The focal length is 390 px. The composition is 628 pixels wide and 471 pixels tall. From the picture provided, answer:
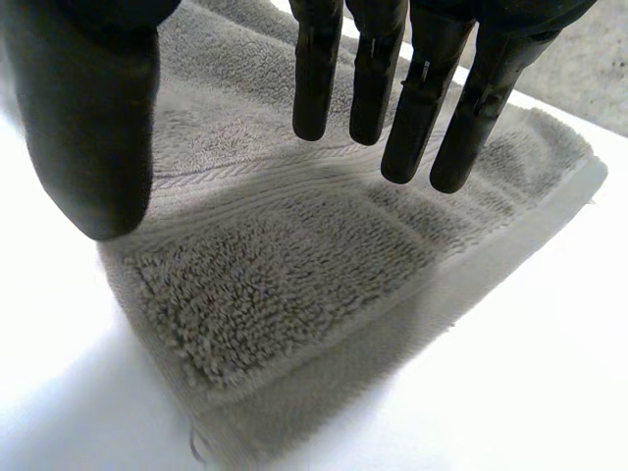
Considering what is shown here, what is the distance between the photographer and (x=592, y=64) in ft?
1.733

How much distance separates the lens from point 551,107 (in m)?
0.565

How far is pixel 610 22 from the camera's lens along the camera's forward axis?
50.2cm

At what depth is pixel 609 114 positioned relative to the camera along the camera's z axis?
539 millimetres

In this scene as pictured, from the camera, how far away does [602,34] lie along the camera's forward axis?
511 mm
